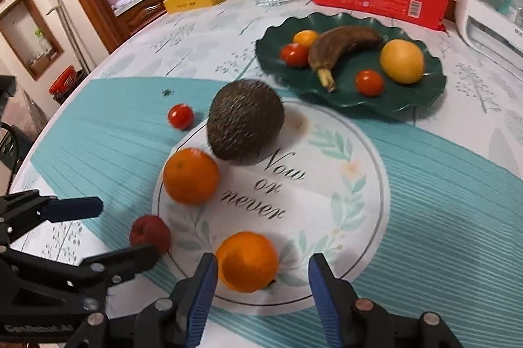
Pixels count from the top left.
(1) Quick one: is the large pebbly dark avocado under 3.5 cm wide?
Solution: No.
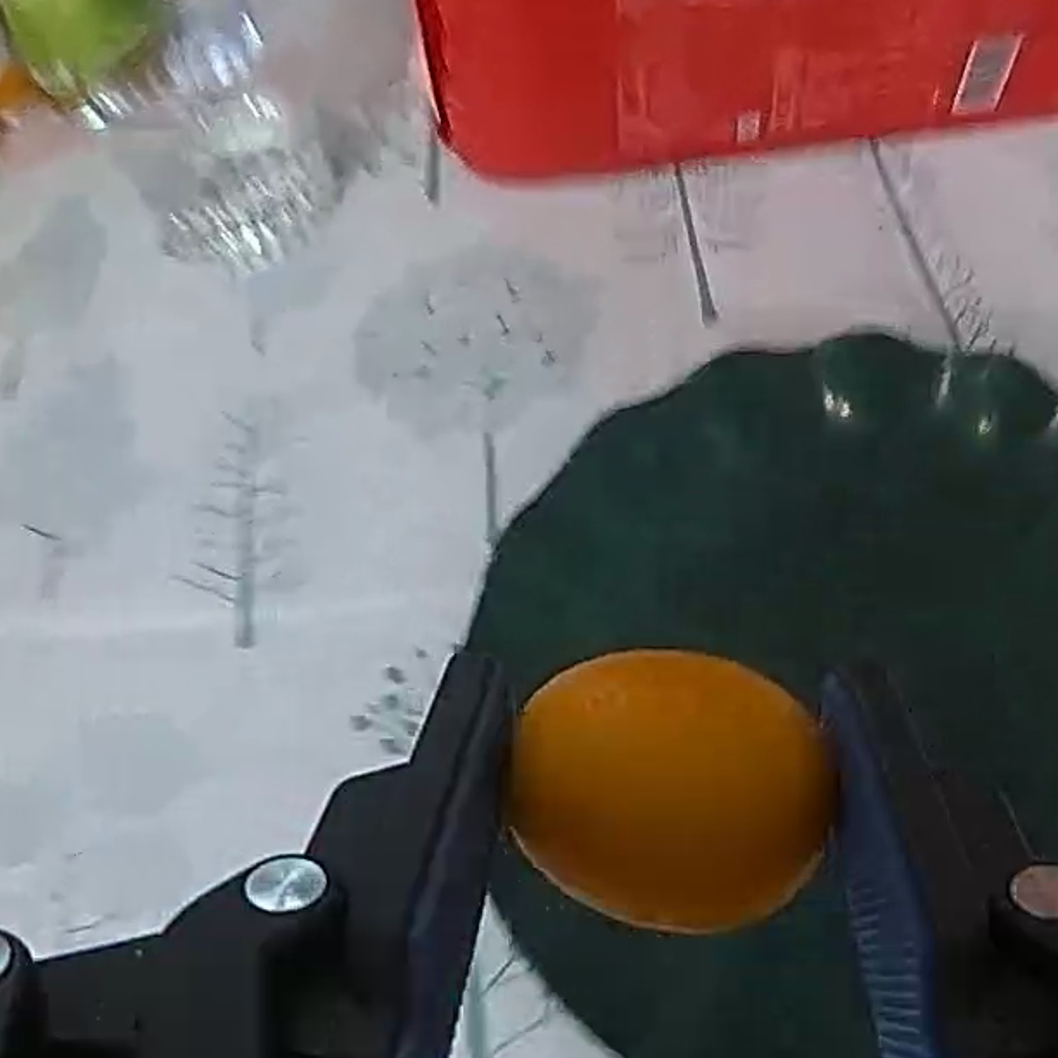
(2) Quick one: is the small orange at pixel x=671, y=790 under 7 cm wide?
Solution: Yes.
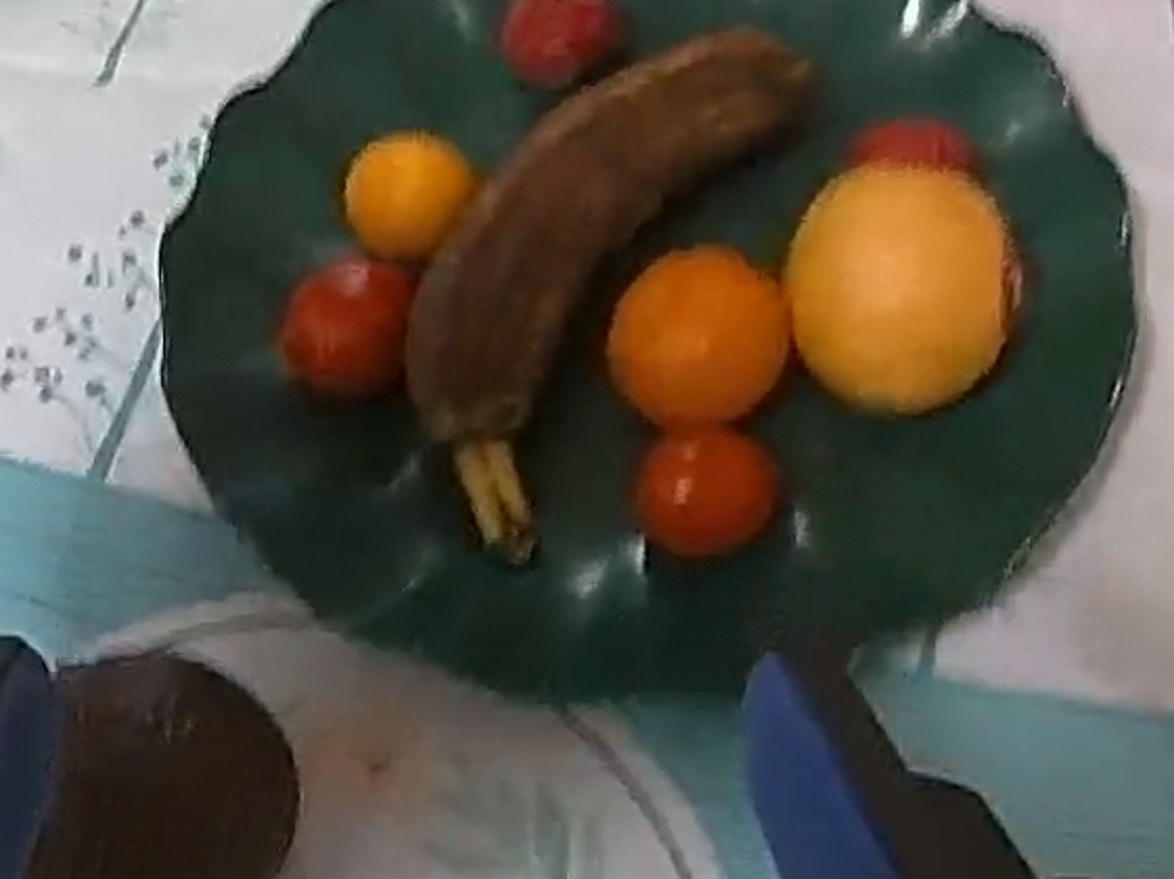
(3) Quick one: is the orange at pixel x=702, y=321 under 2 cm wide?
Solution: No.
